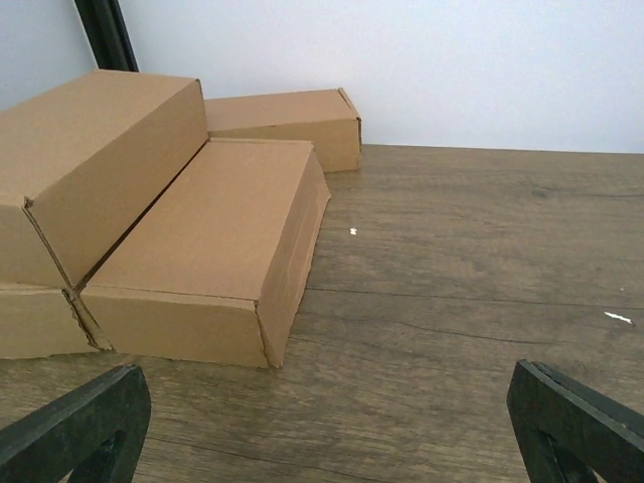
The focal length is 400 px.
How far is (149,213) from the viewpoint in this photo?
0.806 ft

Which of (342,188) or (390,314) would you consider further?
(342,188)

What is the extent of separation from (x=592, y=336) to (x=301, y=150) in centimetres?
23.2

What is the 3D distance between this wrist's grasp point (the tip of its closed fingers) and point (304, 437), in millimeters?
108

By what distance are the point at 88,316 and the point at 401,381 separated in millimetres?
169

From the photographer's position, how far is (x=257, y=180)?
10.84 inches

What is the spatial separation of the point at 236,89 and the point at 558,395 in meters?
0.453

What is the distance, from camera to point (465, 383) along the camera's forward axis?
207 mm

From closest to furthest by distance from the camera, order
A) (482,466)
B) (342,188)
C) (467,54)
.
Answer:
(482,466) → (342,188) → (467,54)

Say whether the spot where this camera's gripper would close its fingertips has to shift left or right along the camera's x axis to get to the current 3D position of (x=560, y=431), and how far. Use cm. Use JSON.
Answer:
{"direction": "right", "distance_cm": 4.5}

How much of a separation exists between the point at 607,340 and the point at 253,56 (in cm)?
40.7

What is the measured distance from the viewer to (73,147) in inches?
8.08

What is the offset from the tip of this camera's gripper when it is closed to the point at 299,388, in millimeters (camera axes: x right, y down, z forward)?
(-15, 41, 111)

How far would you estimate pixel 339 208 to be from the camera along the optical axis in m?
0.340

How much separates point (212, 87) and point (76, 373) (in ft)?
1.135

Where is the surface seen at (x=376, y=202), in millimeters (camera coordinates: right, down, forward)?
(44, -37, 346)

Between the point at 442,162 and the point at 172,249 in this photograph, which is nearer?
the point at 172,249

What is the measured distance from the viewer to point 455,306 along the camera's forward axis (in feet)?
0.817

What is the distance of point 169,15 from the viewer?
409 millimetres

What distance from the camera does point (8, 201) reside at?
0.164 metres

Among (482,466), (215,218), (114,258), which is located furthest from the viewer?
(215,218)

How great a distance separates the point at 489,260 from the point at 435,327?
0.081 m

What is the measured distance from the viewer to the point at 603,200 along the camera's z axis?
0.341 m

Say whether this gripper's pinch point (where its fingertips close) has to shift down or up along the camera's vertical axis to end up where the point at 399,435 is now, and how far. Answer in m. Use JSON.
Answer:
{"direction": "down", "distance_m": 0.056}

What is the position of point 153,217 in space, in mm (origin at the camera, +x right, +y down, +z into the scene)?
(-107, -17, 243)

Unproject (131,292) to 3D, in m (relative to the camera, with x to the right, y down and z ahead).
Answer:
(-0.096, 0.023, 0.193)

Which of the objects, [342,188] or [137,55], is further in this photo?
[137,55]
